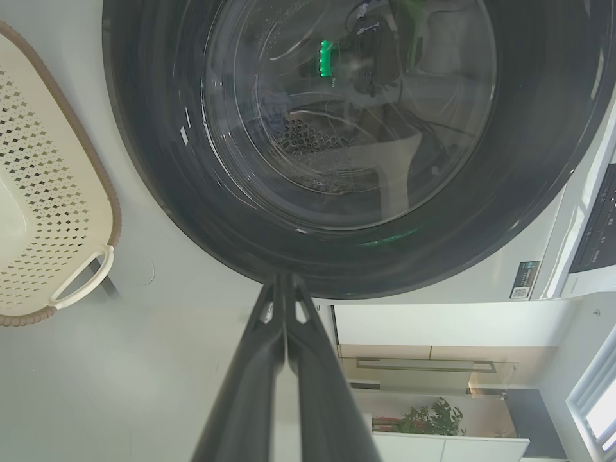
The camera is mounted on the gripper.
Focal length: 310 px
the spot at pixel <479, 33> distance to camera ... 33.4 centimeters
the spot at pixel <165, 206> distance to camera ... 39.7 centimeters
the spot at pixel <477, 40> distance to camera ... 33.7 centimeters
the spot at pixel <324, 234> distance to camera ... 43.4 centimeters
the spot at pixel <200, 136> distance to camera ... 38.8 centimeters
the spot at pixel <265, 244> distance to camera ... 42.9 centimeters
